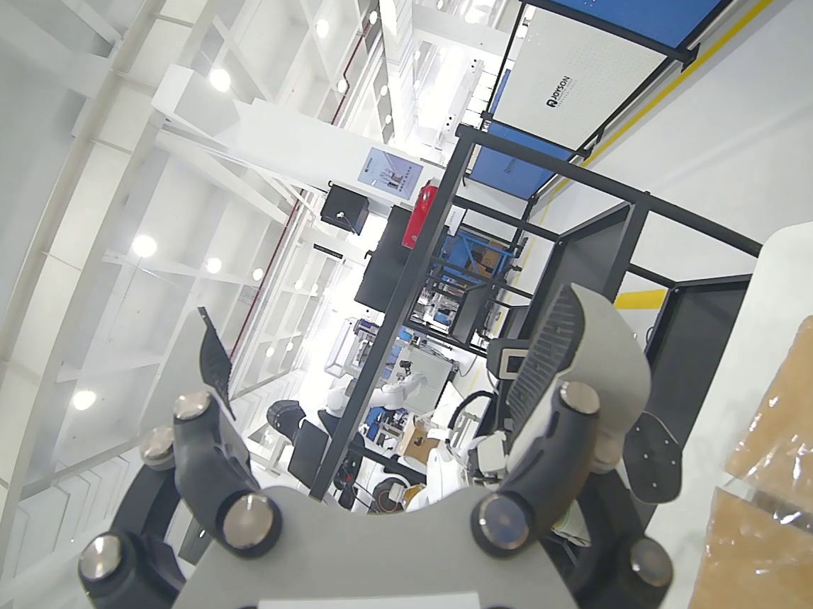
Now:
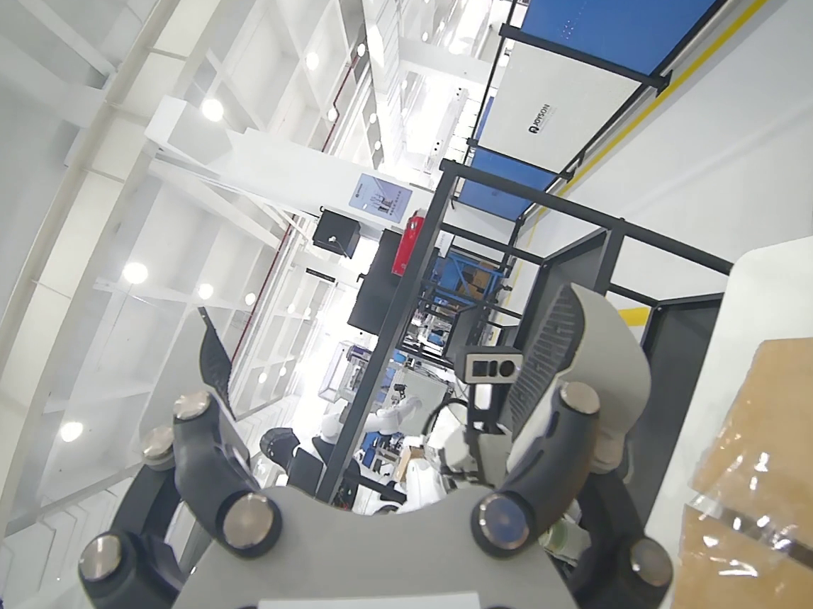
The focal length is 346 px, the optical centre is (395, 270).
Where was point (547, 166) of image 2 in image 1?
[564, 143]
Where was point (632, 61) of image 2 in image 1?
[658, 32]
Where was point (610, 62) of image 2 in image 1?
[635, 33]
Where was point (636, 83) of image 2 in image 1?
[661, 56]
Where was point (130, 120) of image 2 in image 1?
[137, 89]
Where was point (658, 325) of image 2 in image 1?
[674, 308]
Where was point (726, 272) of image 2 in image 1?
[753, 252]
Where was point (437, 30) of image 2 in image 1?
out of view
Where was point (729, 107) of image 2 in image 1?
[758, 84]
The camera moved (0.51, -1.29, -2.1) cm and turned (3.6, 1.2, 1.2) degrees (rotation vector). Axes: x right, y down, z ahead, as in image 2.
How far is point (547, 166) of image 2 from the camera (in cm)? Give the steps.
In image 1: (564, 143)
Lens distortion: small
With the camera's turn undone = (564, 143) rotated by (-3.6, -1.2, -1.2) degrees = (549, 165)
Parallax in x = 549 − 547 = 2 px, too small to triangulate
Depth by eye ≈ 337.8 cm
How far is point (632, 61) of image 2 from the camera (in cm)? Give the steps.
In image 1: (658, 32)
Lens distortion: too large to triangulate
Depth by eye ≈ 211.0 cm
